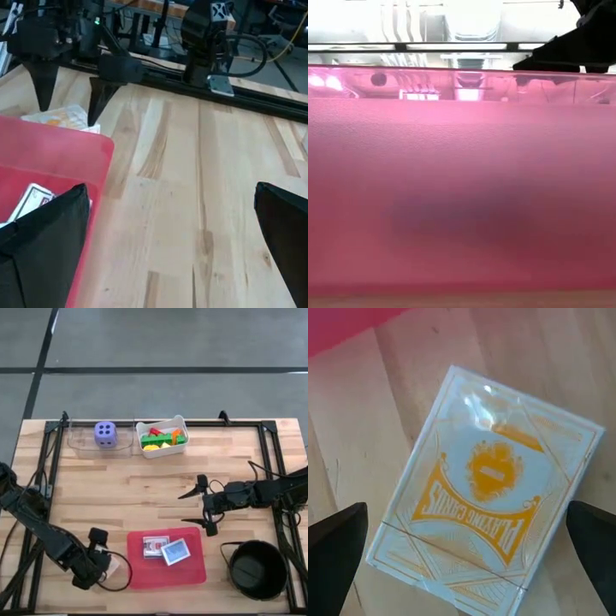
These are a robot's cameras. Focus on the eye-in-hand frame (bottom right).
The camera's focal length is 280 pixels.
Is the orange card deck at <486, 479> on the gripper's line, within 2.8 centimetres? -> Yep.
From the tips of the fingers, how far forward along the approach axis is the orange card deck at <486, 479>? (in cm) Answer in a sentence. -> The remaining forward travel before the fingers are even with the orange card deck at <486, 479> is 1.0 centimetres.
